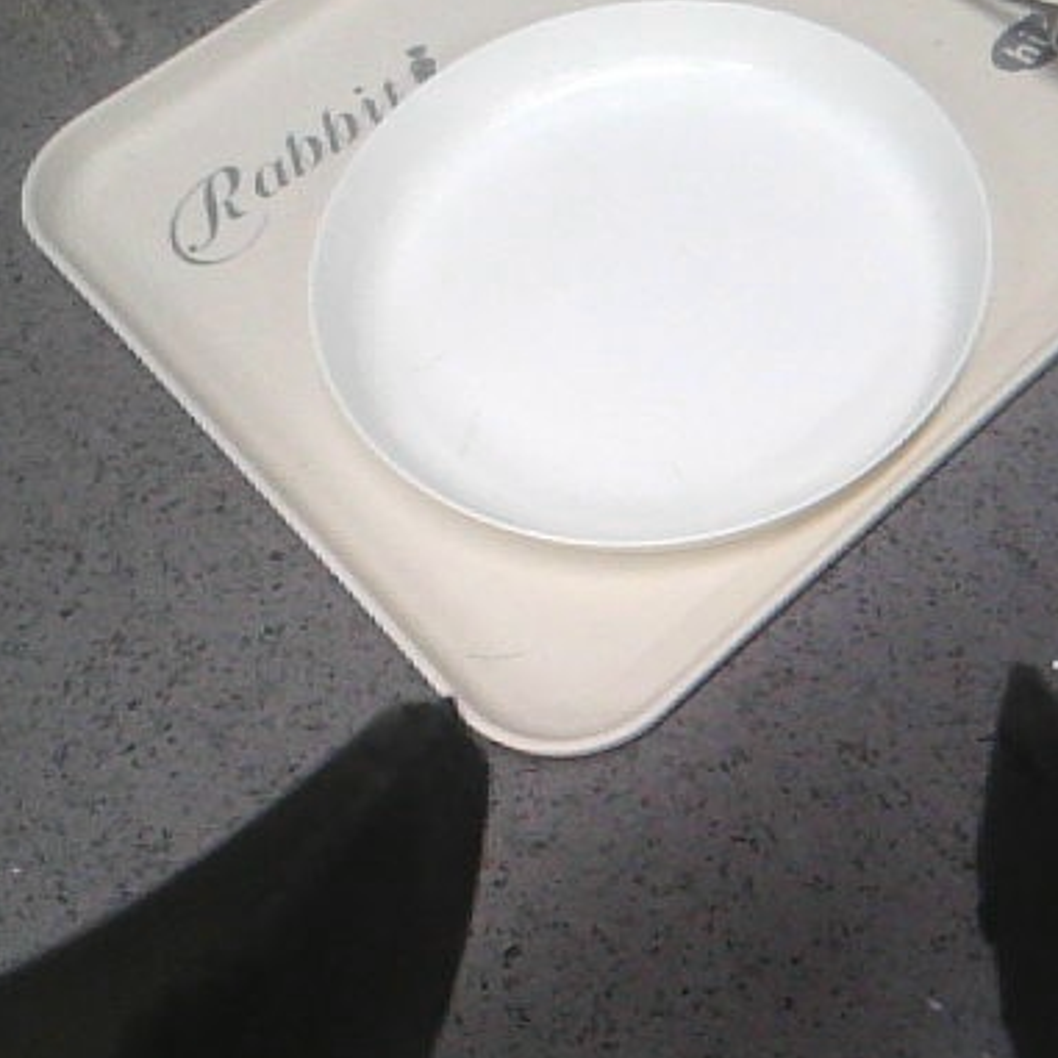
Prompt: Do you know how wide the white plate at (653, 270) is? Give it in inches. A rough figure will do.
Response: around 7in

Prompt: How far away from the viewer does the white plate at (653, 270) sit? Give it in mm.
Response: around 385mm

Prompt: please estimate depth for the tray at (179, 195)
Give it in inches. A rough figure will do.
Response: around 16in

